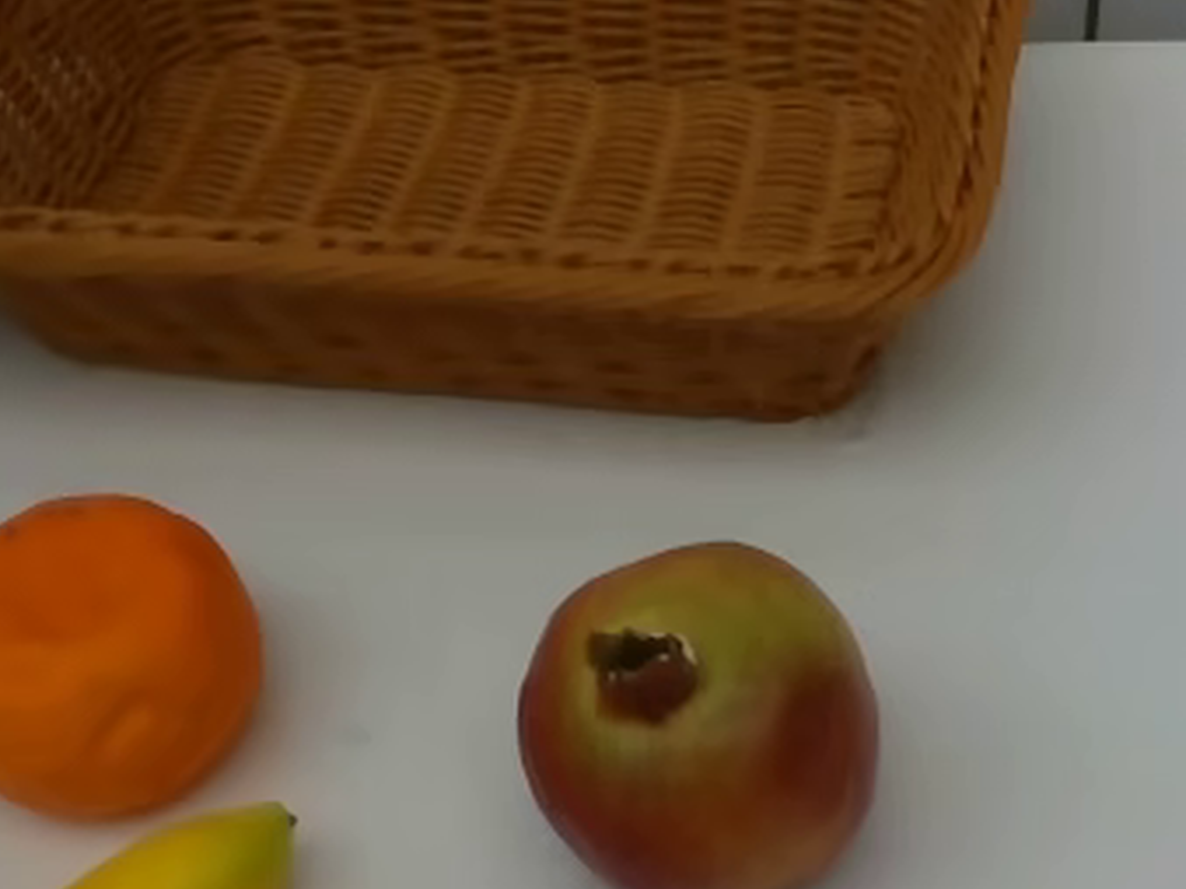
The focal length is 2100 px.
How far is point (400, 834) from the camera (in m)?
0.475
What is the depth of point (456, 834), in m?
0.474
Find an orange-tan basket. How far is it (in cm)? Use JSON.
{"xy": [586, 134], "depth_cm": 64.6}
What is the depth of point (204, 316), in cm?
54.9
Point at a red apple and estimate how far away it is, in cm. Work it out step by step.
Position in the image: (694, 694)
Endpoints: (534, 788), (866, 677)
Apparent span = √((866 − 534)² + (788 − 677)²) = 350 px
Actual span ≈ 6.9 cm
Distance = focal length × actual span ÷ apparent span = 2100 × 6.9 ÷ 350 = 41.4 cm
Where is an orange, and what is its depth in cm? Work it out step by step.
Position in the image: (89, 642)
Endpoints: (16, 515), (160, 803)
Apparent span = √((160 − 16)² + (803 − 515)²) = 322 px
Actual span ≈ 7.2 cm
Distance = focal length × actual span ÷ apparent span = 2100 × 7.2 ÷ 322 = 47.0 cm
